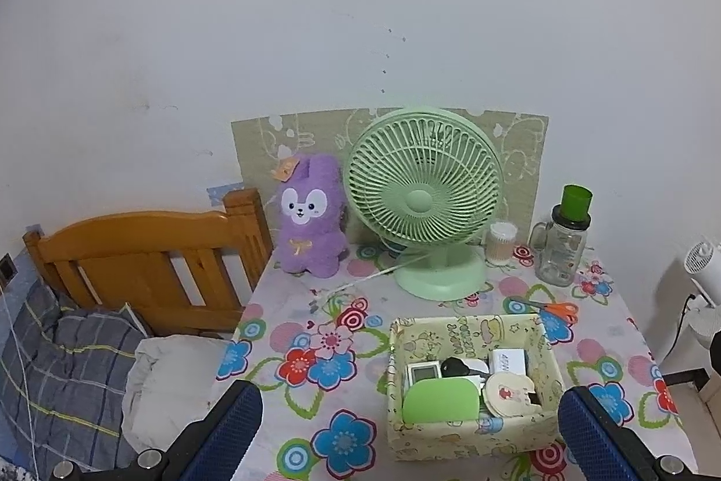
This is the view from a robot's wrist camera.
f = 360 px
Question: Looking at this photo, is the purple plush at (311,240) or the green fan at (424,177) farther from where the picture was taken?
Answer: The purple plush.

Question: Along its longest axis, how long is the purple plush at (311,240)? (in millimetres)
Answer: 219 millimetres.

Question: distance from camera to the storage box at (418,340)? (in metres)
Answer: 0.47 metres.

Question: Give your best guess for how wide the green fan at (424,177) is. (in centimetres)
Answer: 21 centimetres.

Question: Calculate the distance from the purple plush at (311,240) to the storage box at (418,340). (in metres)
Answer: 0.29 metres.

